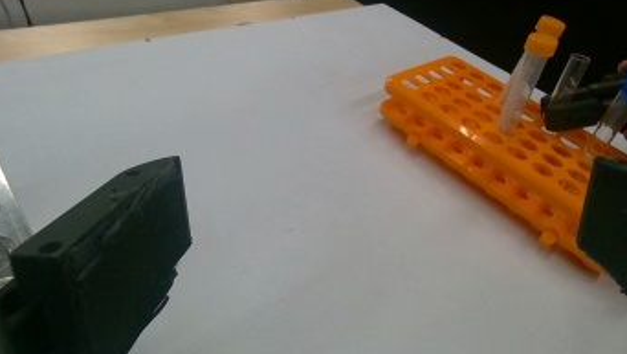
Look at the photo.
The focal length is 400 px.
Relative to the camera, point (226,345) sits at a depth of 8in.
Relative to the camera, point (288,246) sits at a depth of 11in.
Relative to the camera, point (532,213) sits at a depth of 12in.
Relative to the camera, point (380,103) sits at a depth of 16in.
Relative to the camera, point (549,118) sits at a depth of 13in.
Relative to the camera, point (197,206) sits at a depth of 11in.
